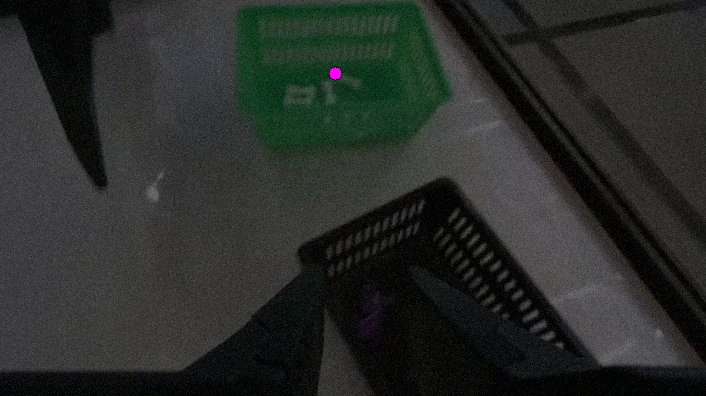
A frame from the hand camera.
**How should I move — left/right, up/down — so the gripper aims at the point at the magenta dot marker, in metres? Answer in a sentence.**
That's 0.010m left and 0.050m up.

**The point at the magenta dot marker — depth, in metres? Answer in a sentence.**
The depth is 0.363m.

